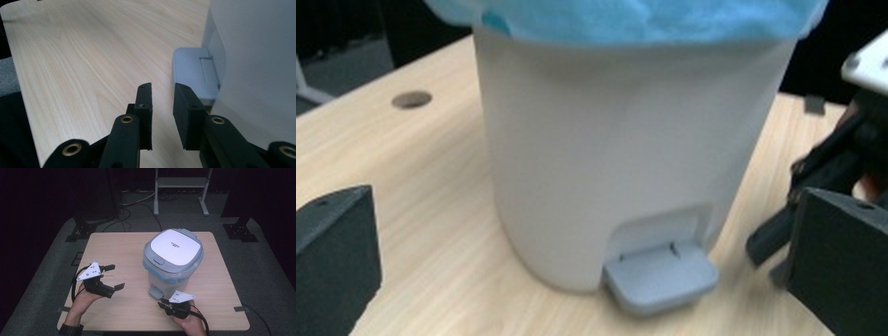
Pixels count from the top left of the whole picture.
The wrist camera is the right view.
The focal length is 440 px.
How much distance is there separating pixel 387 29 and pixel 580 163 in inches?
63.68

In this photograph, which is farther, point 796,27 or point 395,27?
point 395,27

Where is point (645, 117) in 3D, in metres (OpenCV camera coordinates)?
(0.026, -0.025, 0.223)

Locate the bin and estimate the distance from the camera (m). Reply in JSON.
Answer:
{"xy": [630, 133], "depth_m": 0.228}

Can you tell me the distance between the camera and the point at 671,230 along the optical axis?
298 millimetres

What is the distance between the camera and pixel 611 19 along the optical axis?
0.176m

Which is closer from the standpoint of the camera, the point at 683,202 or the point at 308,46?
the point at 683,202

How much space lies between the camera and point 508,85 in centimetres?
23.4

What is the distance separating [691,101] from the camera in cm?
22.5

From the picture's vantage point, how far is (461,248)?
32.9cm

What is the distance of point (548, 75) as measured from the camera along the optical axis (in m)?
0.213

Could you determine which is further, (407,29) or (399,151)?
(407,29)

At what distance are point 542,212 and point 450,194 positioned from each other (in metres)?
0.147

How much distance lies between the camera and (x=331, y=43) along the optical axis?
91.70 inches

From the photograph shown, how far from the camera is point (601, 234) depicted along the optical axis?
270mm

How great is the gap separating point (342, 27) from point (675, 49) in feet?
8.903

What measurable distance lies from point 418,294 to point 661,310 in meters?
0.167

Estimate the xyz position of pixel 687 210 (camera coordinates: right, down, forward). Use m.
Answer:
(0.060, 0.027, 0.285)
